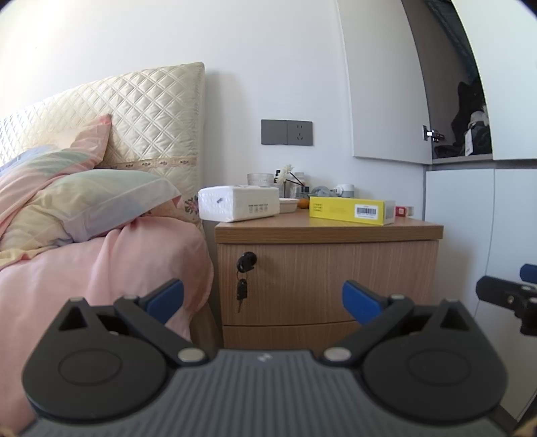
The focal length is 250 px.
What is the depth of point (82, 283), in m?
0.188
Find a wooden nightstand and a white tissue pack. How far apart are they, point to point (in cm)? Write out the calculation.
Wooden nightstand: at (291, 307), depth ≈ 38.5 cm
White tissue pack: at (226, 202), depth ≈ 39.6 cm
Difference in the image plane ≈ 19.9 cm
Depth difference = 39.6 − 38.5 = 1.1 cm
Distance = √(difference in the image plane² + depth difference²) = √(19.9² + 1.1²) = 19.9 cm
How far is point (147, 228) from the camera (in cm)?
41.8
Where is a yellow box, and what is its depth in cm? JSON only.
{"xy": [368, 211], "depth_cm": 38.4}
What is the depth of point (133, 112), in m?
0.610
